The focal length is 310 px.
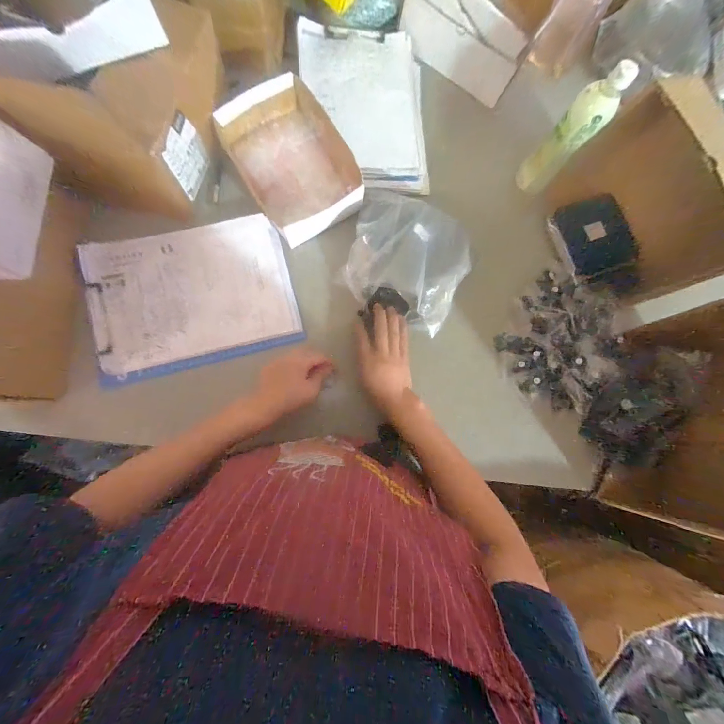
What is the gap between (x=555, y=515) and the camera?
0.59m

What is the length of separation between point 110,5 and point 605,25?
0.98 metres

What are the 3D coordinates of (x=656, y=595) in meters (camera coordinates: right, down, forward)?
(0.453, 0.359, 0.484)

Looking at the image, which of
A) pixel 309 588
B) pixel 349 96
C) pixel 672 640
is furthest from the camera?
pixel 349 96

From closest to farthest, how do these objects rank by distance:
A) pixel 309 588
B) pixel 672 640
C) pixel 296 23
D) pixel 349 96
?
1. pixel 309 588
2. pixel 672 640
3. pixel 296 23
4. pixel 349 96

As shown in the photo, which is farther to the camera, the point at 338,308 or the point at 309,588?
the point at 338,308

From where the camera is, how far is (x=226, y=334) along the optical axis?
510 mm

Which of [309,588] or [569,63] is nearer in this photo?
[309,588]

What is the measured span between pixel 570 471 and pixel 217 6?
0.96 metres

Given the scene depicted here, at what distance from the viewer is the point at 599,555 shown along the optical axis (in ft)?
1.77

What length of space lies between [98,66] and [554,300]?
0.78m

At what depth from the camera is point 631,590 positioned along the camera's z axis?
19.78 inches

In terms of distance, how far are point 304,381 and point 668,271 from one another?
625 mm

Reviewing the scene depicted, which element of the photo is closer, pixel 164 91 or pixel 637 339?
pixel 164 91

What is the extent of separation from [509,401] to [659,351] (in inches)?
9.97

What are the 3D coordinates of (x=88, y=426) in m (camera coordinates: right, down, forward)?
(-0.391, 0.092, 0.451)

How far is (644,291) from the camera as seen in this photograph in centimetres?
56.6

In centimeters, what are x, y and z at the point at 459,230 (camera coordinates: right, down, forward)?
(16.8, -22.7, 54.3)

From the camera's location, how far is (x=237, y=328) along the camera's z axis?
514 millimetres

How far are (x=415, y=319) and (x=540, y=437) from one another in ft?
1.00

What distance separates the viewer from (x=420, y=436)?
47.0 cm

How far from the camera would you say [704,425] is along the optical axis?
0.45m

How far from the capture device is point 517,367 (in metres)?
0.56
